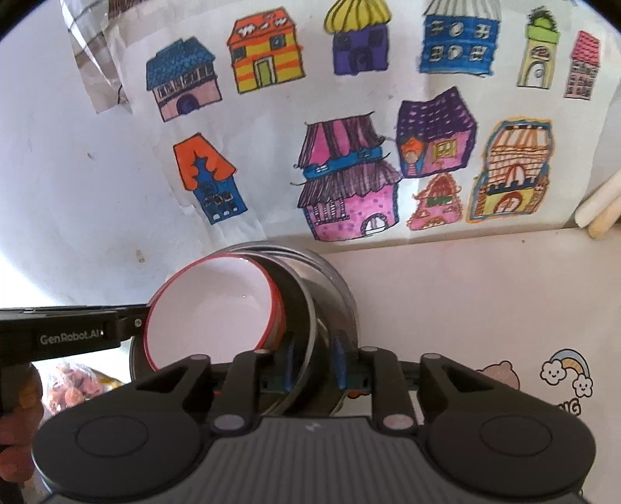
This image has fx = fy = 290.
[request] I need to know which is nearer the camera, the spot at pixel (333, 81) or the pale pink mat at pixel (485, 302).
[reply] The spot at pixel (333, 81) is nearer.
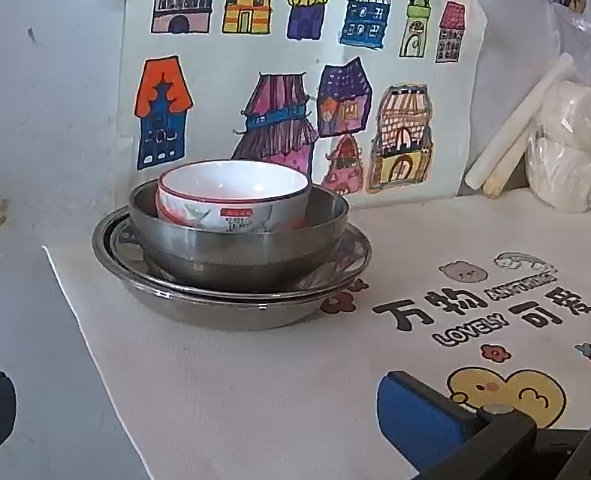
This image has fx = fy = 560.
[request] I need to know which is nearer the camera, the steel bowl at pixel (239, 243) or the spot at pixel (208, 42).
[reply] The steel bowl at pixel (239, 243) is nearer.
